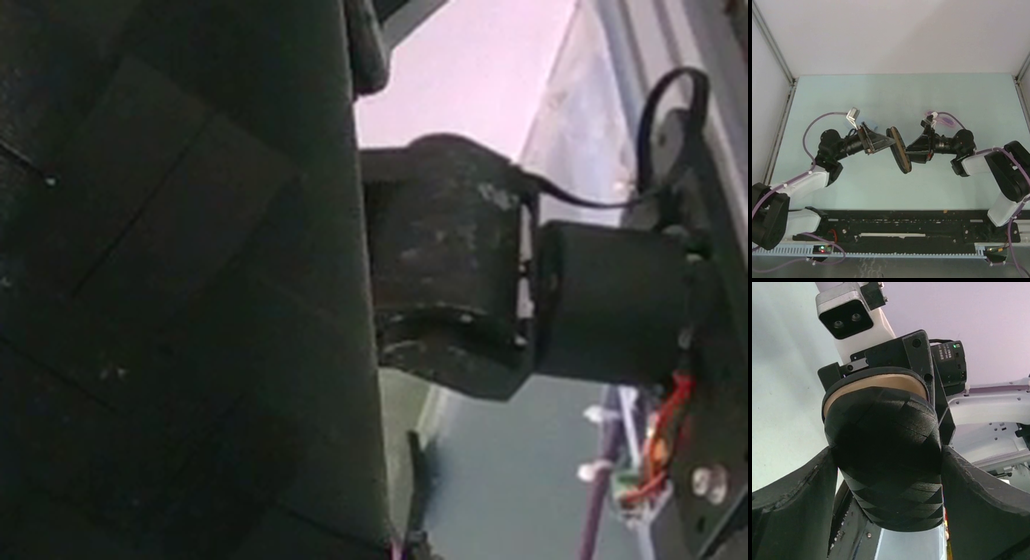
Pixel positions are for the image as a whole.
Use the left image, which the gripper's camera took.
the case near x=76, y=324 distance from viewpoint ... 12 centimeters.
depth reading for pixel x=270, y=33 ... 12 centimeters.
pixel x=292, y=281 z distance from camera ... 12 centimeters.
